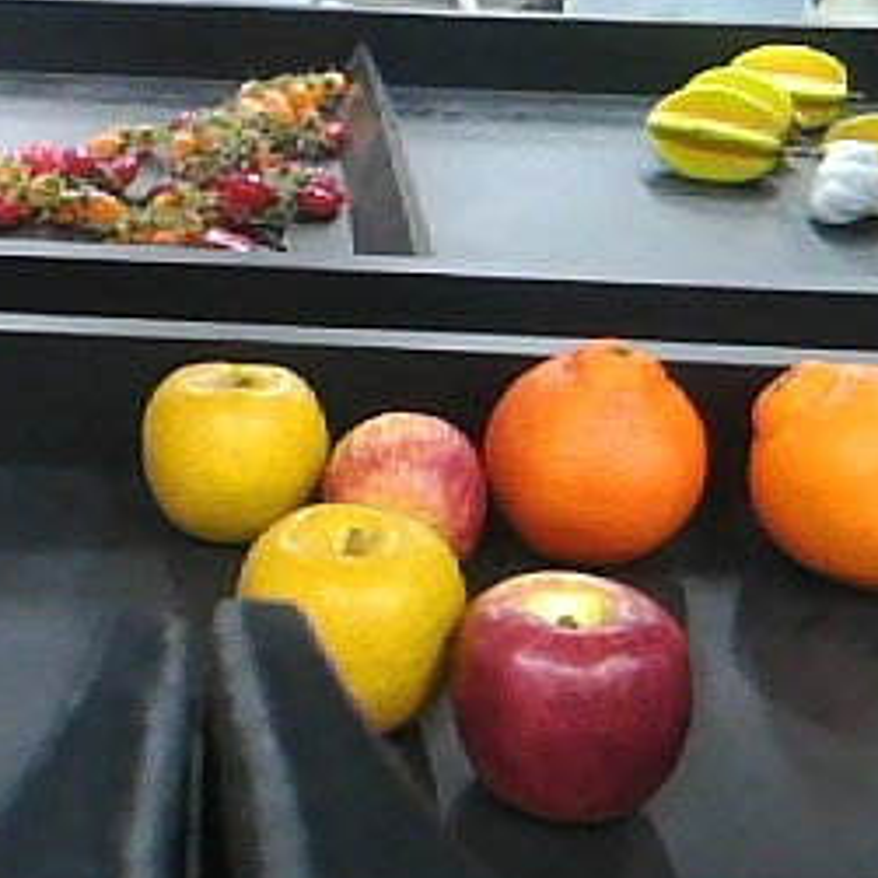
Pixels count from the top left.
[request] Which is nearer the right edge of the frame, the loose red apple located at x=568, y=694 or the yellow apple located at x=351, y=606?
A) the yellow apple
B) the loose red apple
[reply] B)
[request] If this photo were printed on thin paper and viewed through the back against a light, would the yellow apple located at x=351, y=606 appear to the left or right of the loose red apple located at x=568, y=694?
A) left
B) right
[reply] B)
